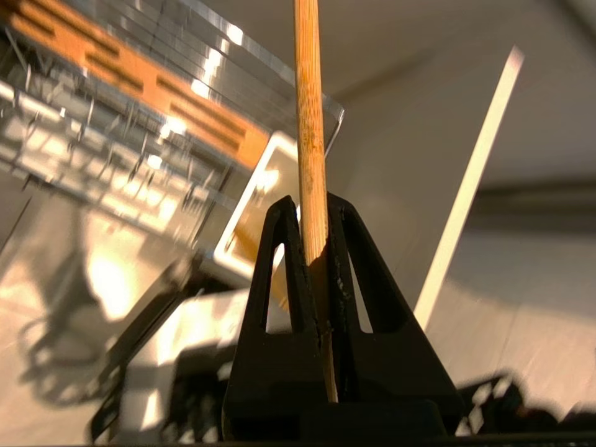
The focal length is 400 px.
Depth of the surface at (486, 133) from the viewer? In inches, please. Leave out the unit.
13.9
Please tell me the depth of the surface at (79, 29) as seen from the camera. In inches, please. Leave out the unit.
17.2
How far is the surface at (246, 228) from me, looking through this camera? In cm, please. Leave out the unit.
47.9
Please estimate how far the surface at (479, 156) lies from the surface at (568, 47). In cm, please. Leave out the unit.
20.5
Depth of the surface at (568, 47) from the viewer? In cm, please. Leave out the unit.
43.6
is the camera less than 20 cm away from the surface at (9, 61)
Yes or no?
no
